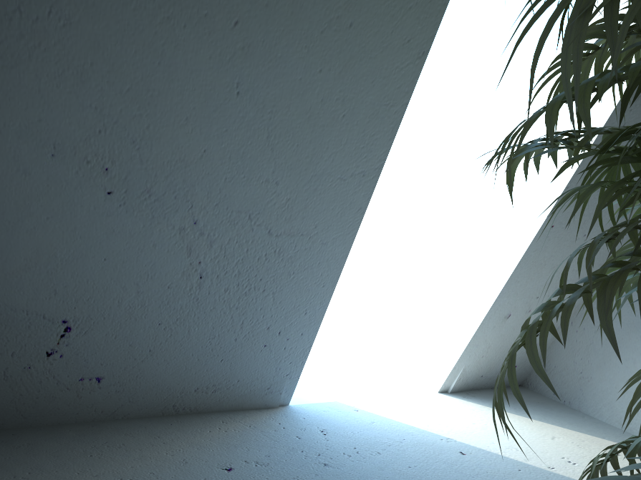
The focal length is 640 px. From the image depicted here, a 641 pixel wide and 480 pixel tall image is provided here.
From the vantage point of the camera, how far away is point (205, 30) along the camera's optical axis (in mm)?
1353

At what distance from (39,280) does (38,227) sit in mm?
181

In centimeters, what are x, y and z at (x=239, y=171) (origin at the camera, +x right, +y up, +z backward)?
(-21, 18, -162)

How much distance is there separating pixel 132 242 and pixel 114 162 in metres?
0.26

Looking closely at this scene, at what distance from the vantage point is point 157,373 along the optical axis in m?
2.08

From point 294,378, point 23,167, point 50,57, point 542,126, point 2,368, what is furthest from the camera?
point 294,378

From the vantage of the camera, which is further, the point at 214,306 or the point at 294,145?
the point at 214,306

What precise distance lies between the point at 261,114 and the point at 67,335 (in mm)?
889

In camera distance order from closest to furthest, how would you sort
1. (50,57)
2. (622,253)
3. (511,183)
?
(511,183) → (622,253) → (50,57)

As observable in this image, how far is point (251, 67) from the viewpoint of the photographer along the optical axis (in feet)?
4.73

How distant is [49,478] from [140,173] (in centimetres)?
88

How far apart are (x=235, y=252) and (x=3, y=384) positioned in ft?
2.68

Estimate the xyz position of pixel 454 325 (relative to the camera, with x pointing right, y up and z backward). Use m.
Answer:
(0.54, -0.35, -2.57)

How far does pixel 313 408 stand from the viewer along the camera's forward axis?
94.6 inches

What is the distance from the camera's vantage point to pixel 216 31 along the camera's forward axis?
4.47ft

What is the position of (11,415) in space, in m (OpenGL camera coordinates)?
(-0.98, -0.56, -2.01)

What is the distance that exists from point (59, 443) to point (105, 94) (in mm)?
1158

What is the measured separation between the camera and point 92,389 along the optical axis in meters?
2.04

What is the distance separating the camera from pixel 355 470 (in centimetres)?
187

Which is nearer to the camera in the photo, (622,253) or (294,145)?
(622,253)

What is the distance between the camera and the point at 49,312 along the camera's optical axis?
177 cm

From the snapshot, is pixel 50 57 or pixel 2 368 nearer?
pixel 50 57

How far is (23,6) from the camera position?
1.22m
